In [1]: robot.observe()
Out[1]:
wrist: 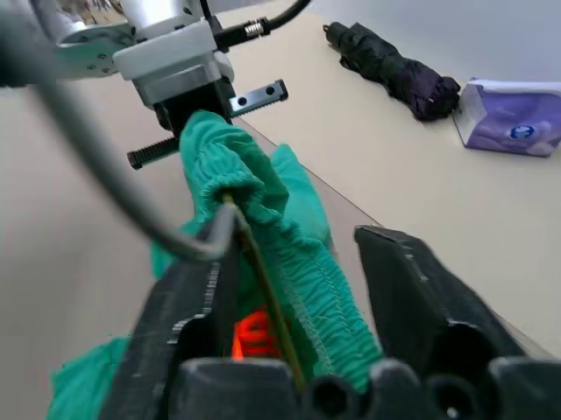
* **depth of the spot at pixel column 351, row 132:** 500 mm
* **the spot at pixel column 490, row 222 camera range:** 392 mm
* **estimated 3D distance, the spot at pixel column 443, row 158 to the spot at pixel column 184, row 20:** 382 mm
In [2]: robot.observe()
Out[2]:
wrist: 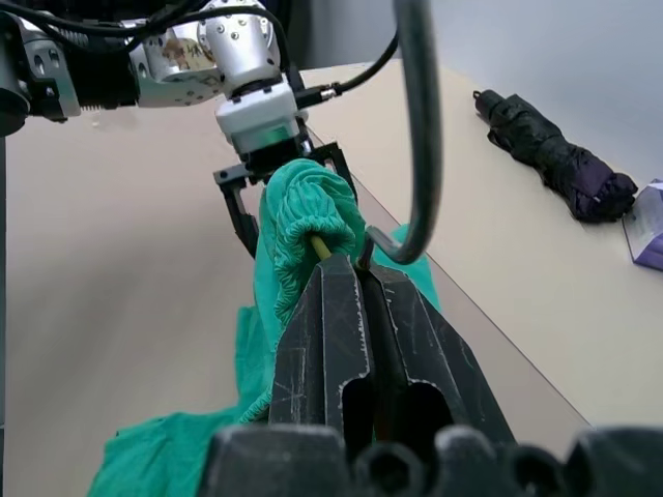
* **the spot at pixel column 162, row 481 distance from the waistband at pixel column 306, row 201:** 218 mm
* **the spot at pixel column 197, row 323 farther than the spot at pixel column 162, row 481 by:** 91 mm
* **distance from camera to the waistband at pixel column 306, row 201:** 126 mm
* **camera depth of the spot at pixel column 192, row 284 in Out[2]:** 364 mm
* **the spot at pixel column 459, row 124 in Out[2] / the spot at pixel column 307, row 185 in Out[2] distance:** 609 mm
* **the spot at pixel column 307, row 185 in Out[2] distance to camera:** 132 mm
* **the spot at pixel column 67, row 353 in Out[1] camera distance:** 261 mm
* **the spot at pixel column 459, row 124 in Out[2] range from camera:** 671 mm
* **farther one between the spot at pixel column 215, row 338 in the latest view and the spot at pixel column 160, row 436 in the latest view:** The spot at pixel column 215, row 338 in the latest view
